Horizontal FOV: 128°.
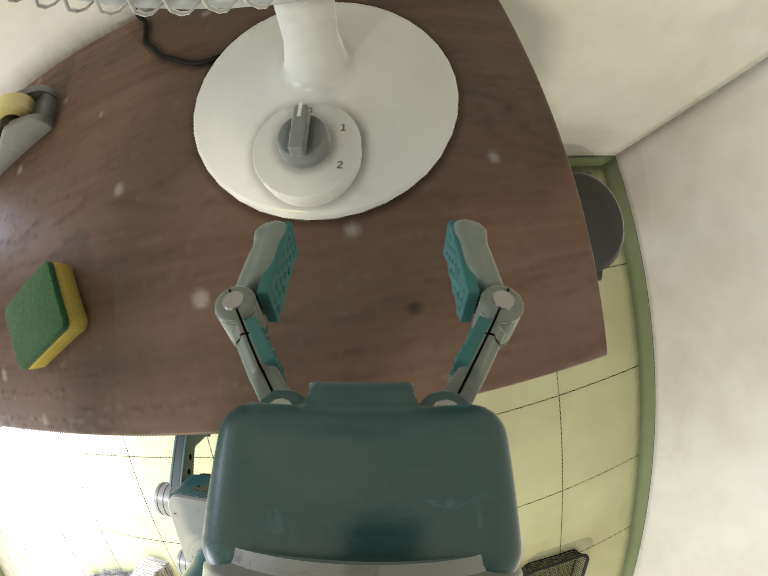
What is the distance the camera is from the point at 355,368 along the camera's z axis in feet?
0.747

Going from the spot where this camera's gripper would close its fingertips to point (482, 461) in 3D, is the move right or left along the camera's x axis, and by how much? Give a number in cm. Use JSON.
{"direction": "right", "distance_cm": 2.2}

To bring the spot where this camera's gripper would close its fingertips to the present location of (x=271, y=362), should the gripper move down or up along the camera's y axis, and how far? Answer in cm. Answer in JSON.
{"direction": "down", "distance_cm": 3.3}

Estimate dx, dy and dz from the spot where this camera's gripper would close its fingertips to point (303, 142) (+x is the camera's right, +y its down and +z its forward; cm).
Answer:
(-3.9, -6.5, 5.4)

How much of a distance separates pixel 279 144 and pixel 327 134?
2.9cm

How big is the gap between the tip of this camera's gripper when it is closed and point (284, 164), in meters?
0.114

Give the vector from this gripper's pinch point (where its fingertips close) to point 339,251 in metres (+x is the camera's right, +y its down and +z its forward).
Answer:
(-0.025, -0.010, 0.113)

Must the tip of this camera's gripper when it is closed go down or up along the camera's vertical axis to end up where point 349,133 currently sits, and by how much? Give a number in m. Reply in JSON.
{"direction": "up", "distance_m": 0.082}

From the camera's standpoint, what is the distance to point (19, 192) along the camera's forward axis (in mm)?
220

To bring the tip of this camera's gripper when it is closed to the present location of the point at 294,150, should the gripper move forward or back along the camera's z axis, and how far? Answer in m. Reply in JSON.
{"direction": "forward", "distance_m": 0.054}

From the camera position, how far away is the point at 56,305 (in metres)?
0.187

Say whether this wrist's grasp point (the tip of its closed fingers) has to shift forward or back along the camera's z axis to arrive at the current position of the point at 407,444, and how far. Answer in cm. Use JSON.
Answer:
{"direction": "back", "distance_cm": 6.5}

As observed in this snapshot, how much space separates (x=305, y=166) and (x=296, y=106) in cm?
3.7

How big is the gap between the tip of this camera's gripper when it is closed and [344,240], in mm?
117

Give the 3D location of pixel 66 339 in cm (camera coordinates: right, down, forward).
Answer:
(-27.2, 4.4, 20.4)

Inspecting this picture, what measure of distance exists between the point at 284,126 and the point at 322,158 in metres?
0.031

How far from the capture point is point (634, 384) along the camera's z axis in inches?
41.51

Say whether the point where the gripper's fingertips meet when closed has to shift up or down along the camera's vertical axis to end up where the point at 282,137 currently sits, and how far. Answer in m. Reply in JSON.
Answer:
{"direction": "up", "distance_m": 0.073}

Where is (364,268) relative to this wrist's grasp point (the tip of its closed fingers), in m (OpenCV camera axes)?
(-0.008, 0.001, 0.113)

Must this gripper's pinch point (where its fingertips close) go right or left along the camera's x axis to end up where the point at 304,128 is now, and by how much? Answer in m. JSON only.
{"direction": "left", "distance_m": 0.039}
